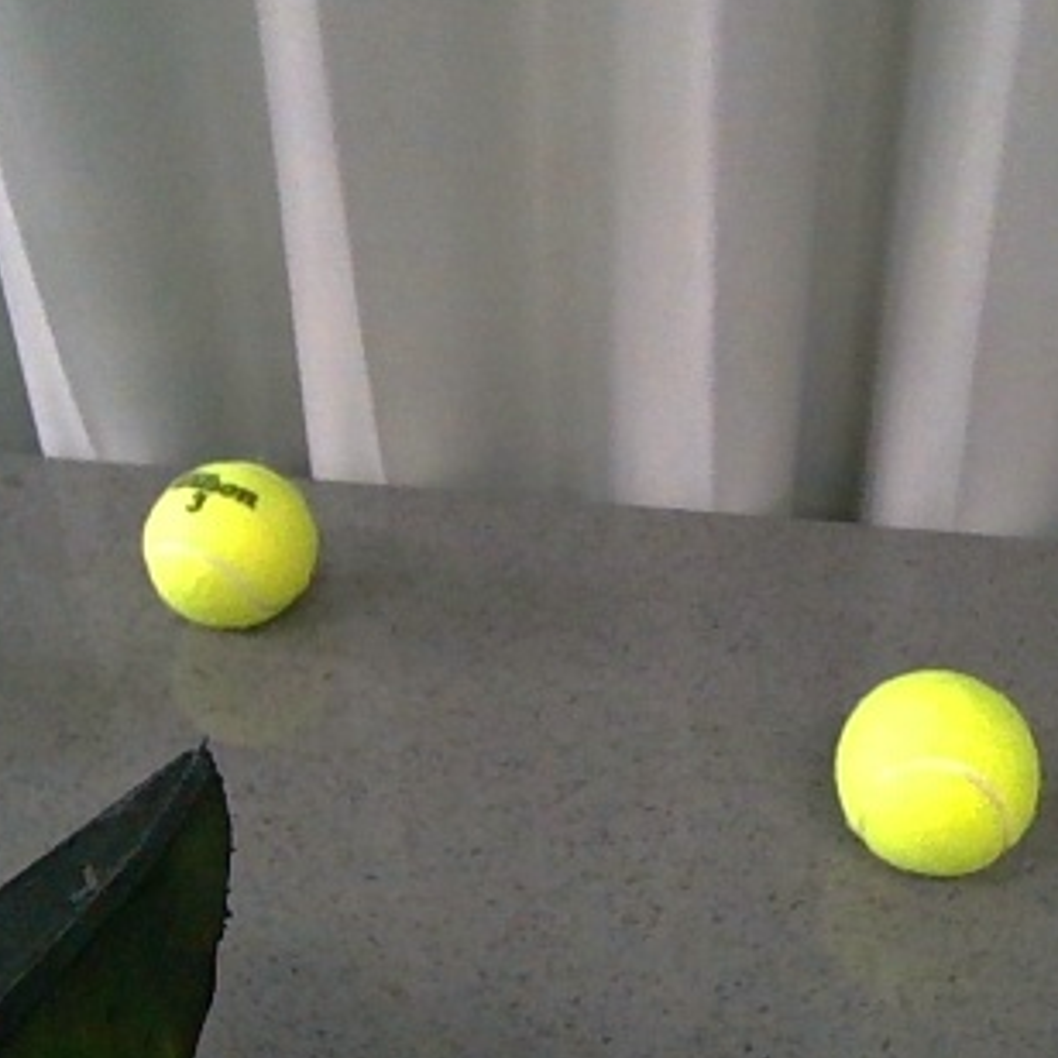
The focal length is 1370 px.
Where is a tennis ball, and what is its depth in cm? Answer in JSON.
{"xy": [942, 774], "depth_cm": 44.1}
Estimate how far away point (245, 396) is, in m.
0.72
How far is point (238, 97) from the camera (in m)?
0.64
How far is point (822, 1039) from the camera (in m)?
0.41
